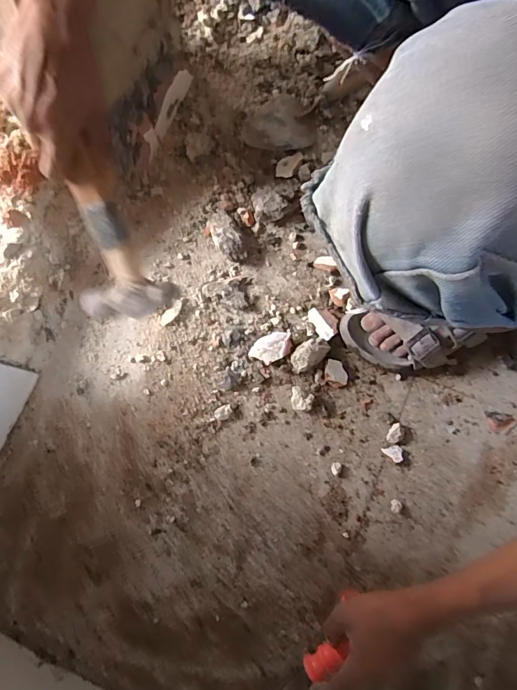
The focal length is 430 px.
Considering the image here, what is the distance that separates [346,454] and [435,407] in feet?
0.451

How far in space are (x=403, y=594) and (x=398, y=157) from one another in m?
0.447

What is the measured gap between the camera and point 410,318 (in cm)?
25.1

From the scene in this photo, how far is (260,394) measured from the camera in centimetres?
59.3

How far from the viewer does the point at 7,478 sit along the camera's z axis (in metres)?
0.584

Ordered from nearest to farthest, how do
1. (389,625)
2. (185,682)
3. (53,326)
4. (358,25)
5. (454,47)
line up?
(454,47) < (358,25) < (389,625) < (185,682) < (53,326)

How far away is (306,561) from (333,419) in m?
0.185

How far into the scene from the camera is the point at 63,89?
1.193 ft

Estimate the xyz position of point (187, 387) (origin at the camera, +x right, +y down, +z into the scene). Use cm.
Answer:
(-10.0, 6.0, 60.0)

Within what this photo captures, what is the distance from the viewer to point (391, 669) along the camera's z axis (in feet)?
1.483

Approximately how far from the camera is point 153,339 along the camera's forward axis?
618 mm

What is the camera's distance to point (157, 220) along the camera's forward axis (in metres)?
0.657

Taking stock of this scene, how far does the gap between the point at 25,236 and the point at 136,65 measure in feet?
0.904

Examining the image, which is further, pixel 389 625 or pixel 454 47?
pixel 389 625

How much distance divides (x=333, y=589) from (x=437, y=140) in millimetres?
534

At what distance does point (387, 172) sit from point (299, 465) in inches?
17.90

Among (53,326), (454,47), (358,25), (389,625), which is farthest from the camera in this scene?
(53,326)

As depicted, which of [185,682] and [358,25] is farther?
[185,682]

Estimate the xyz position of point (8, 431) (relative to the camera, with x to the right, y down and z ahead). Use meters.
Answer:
(-0.349, 0.121, 0.595)

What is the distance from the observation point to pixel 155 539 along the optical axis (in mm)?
561

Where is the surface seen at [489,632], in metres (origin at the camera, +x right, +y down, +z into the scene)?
(0.286, 0.356, 0.527)

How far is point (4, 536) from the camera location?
0.570 meters

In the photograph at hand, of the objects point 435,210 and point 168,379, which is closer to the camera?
point 435,210
